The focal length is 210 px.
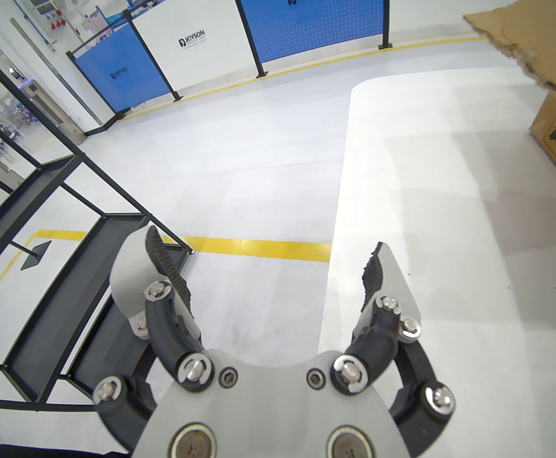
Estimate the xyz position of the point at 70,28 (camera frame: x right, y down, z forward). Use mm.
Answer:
(-2946, -3032, 2620)

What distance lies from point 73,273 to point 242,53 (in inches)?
109.25

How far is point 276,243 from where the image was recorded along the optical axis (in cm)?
105.5

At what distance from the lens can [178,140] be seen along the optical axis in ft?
6.778

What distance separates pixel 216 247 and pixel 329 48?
2.496 meters

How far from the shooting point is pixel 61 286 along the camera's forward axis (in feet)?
2.694

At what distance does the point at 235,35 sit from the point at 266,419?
314.8 centimetres

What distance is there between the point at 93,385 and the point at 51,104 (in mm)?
4296

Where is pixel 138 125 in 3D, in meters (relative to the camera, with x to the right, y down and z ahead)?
(-1.792, -1.491, 2.768)

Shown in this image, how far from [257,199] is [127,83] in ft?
10.691

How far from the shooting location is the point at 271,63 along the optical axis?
2.375m

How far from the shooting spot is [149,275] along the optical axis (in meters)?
0.097

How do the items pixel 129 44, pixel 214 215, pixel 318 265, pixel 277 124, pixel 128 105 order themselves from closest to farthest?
pixel 318 265, pixel 214 215, pixel 277 124, pixel 129 44, pixel 128 105

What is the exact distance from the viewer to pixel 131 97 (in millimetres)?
3055

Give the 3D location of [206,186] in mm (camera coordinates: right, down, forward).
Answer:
(-443, -337, 1480)

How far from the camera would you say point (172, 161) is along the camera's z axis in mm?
1845

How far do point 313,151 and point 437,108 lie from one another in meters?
1.067

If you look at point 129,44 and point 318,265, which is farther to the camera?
point 129,44

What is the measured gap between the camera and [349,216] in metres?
0.280

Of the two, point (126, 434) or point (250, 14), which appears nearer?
point (126, 434)

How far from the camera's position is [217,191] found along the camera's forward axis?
140.5 cm

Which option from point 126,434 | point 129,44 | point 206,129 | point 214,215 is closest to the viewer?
point 126,434

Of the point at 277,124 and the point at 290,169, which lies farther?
the point at 277,124
